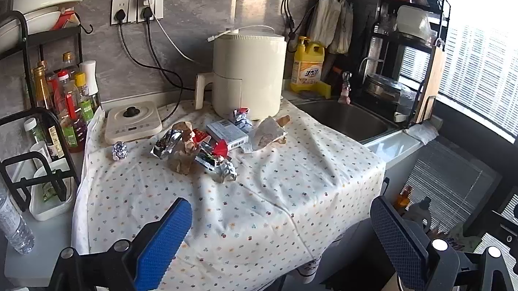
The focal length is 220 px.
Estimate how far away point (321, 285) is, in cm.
106.5
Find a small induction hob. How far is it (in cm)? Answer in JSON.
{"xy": [132, 121], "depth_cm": 53.9}
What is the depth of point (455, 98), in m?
0.78
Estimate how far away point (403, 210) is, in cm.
98.4
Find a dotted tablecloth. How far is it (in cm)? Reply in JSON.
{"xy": [222, 205], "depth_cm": 37.7}
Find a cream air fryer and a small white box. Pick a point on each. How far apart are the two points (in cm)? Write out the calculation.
Cream air fryer: pixel (247, 78), depth ≈ 59.6 cm
Small white box: pixel (227, 132), depth ≈ 55.4 cm
Gap across the image ≈ 15.5 cm
Depth gap = 59.6 − 55.4 = 4.2 cm
Total distance = √(gap across the image² + depth gap²) = √(15.5² + 4.2²) = 16.1 cm
